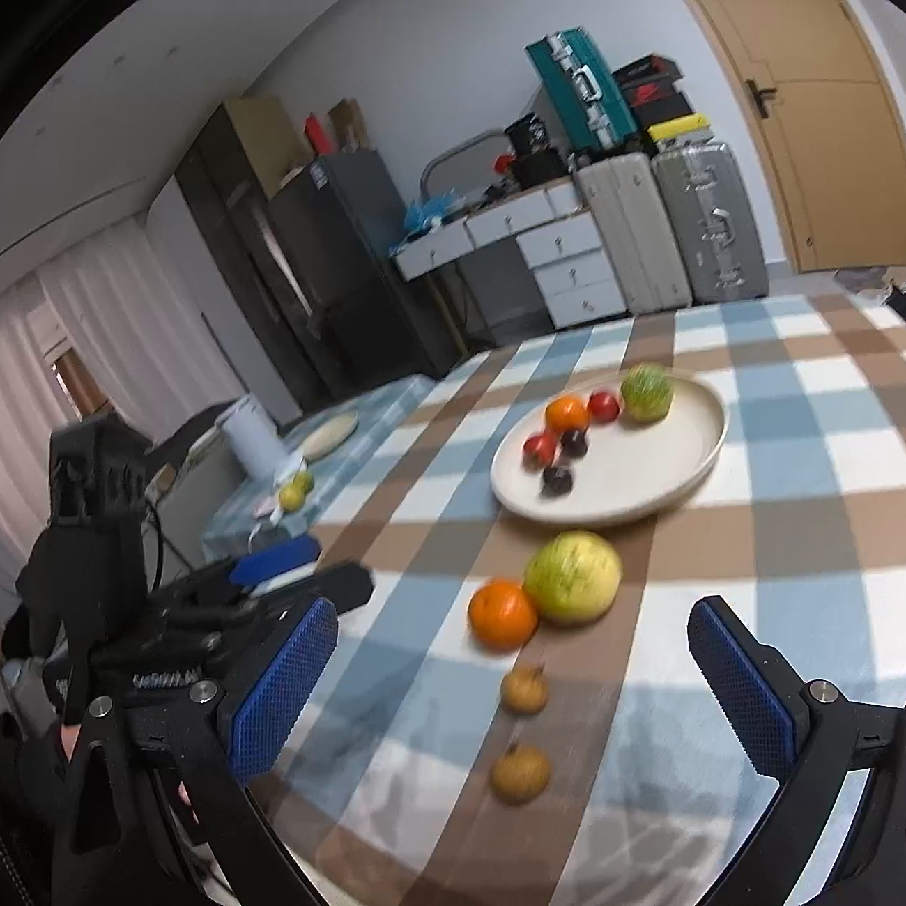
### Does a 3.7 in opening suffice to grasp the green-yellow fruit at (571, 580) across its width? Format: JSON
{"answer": true}

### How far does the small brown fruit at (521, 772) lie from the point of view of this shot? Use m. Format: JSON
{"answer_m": 0.155}

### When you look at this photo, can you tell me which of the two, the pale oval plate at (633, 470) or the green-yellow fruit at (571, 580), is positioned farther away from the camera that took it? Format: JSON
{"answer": "pale oval plate"}

